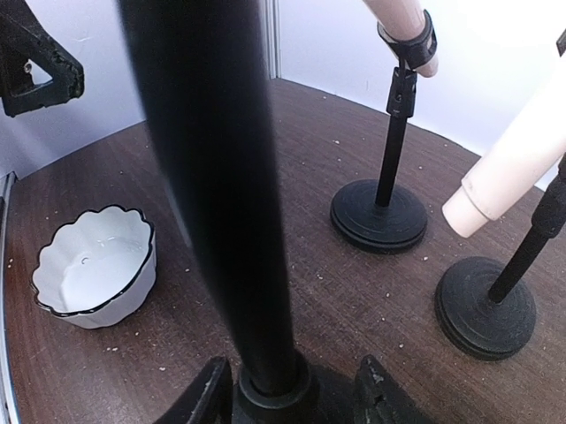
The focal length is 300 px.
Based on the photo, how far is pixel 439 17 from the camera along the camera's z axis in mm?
412

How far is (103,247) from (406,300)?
12.41 inches

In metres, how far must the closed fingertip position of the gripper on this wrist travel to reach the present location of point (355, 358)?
0.14

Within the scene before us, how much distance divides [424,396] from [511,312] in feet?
0.37

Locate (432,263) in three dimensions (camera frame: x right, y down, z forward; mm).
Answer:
(148, 55, 279)

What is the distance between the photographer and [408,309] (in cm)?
24.1

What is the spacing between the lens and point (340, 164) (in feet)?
1.37

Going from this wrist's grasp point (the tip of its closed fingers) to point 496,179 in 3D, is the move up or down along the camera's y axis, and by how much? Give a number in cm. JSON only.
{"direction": "up", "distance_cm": 7.0}

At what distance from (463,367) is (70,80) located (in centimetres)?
31.4

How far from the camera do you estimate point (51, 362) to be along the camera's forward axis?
192 mm

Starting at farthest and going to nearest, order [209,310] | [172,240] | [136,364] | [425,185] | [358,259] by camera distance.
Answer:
1. [425,185]
2. [172,240]
3. [358,259]
4. [209,310]
5. [136,364]

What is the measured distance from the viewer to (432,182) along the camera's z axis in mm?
386

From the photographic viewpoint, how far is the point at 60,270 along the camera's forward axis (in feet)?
0.83

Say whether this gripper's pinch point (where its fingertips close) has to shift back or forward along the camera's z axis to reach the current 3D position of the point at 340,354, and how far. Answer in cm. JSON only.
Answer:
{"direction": "forward", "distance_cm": 12.2}

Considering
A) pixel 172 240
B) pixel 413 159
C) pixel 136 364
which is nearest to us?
pixel 136 364

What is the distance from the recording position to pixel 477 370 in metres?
0.19

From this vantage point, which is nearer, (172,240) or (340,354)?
(340,354)

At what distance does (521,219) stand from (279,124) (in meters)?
0.42

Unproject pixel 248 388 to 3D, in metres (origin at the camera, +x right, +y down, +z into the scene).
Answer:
(-0.010, 0.045, 0.066)

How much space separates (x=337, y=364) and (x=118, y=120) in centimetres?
65.7

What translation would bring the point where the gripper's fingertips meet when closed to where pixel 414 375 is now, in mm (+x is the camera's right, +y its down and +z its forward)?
(97, 75, 102)

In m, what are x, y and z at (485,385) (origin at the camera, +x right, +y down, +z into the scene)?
(0.161, 0.143, 0.177)

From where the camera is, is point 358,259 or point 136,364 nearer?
point 136,364

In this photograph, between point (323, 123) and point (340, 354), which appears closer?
point (340, 354)

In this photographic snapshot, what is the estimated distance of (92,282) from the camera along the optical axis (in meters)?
0.26

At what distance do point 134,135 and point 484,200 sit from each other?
58.1 cm

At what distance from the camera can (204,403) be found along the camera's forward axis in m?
0.07
